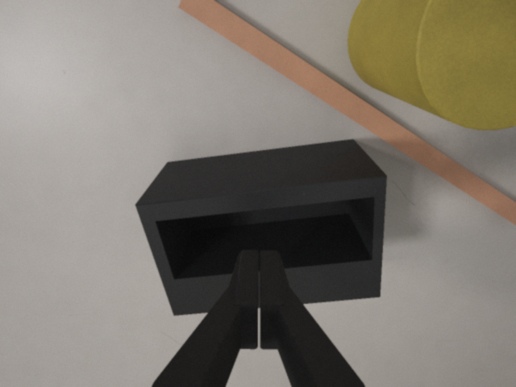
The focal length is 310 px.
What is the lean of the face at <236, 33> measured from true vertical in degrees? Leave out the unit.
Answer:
90
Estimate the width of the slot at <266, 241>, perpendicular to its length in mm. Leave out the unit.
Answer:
36
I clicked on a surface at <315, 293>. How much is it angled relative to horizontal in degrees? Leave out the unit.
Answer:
0
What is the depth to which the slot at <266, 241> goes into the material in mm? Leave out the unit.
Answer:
47
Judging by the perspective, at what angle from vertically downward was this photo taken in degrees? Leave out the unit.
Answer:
26
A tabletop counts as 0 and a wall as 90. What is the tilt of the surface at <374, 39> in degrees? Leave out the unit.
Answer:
90
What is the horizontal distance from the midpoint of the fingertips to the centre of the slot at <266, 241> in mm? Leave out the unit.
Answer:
4
